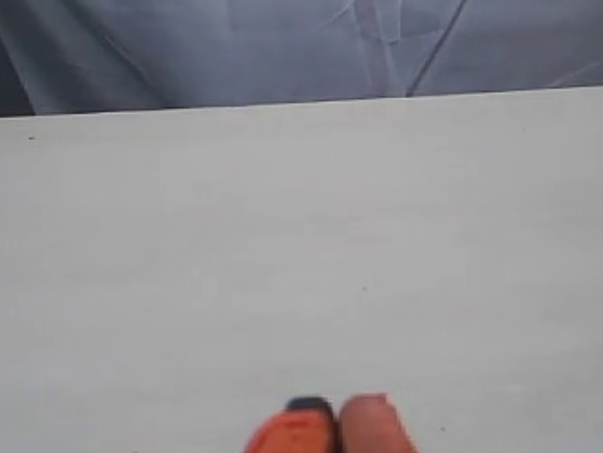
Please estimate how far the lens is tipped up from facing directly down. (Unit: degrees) 59
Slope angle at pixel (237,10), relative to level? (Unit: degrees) 88
